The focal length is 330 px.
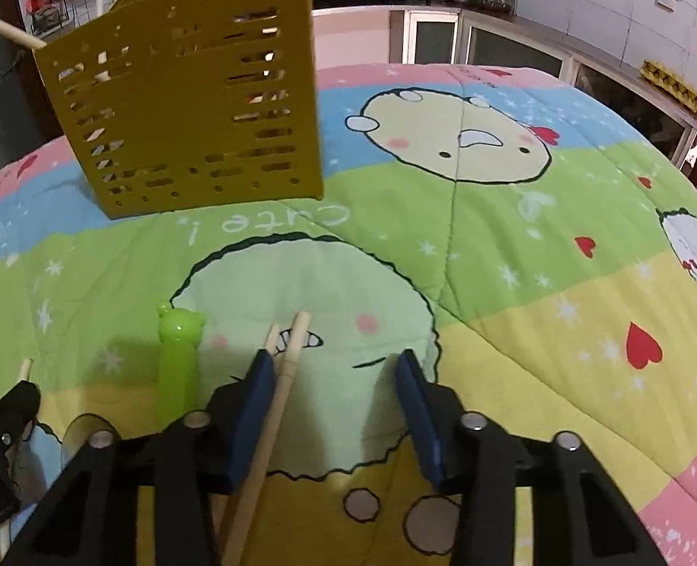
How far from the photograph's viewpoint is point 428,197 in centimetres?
18.0

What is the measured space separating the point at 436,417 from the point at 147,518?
0.343ft

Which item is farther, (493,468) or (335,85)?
(335,85)

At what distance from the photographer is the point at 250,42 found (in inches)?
4.53

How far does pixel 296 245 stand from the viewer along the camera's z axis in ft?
0.529

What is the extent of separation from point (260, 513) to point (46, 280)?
0.187 meters

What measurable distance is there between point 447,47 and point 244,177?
58.56 inches

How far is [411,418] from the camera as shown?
8.9 cm

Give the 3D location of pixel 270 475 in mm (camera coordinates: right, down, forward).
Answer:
(-26, 67, 100)

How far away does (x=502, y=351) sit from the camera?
4.94 inches

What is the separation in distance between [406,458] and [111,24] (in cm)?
22.4

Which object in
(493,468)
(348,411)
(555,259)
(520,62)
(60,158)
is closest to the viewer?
(493,468)

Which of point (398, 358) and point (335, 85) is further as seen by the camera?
point (335, 85)

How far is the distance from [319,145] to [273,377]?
0.118m

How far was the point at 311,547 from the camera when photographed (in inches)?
3.34

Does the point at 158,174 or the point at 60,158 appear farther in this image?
the point at 60,158

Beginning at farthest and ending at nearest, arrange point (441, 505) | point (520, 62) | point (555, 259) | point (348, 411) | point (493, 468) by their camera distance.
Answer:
point (520, 62)
point (555, 259)
point (348, 411)
point (441, 505)
point (493, 468)

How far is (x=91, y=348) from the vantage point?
0.122 meters

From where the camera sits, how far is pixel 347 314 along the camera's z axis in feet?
0.453

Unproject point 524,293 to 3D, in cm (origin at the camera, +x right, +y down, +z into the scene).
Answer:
(8.1, 0.5, 14.0)

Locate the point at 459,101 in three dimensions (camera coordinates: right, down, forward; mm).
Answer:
(101, -160, 255)

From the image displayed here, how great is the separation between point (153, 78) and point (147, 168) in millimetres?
57

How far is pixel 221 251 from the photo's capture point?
0.518 feet
